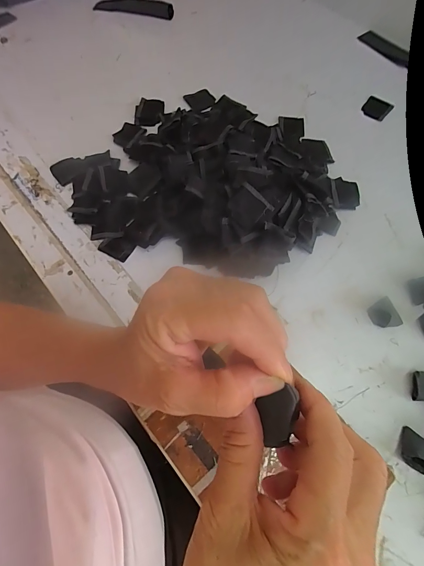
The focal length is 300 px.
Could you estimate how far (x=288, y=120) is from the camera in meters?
0.58

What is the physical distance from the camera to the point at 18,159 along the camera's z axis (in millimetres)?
535

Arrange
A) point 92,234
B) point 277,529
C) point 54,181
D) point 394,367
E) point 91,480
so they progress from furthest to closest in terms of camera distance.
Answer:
point 54,181 → point 92,234 → point 394,367 → point 91,480 → point 277,529

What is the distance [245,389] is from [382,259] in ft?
1.35

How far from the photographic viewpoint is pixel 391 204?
1.644 feet

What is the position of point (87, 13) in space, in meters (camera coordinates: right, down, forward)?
(-0.305, -0.660, 0.746)

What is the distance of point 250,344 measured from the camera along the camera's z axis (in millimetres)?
134

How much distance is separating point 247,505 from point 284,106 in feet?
2.09

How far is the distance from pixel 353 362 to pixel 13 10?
1066 mm

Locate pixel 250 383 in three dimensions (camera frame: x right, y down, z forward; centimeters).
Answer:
(1.8, 4.6, 13.8)

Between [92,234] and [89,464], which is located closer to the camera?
[89,464]

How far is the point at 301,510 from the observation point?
0.12m

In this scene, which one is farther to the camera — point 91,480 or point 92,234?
point 92,234

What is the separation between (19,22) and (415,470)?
1.15 m

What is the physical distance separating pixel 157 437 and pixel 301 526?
27.0cm

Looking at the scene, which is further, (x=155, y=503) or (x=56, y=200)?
(x=56, y=200)

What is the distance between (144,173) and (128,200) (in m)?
0.05

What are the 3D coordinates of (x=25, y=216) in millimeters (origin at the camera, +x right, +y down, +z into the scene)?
(-297, -106, 485)

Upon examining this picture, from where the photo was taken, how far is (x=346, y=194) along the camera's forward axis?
50.2 centimetres

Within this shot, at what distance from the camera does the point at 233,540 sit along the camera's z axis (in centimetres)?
12.3

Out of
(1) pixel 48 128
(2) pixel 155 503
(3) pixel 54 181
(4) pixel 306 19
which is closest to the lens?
(2) pixel 155 503

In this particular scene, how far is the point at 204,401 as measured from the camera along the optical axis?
136 millimetres

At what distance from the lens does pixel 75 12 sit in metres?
0.75
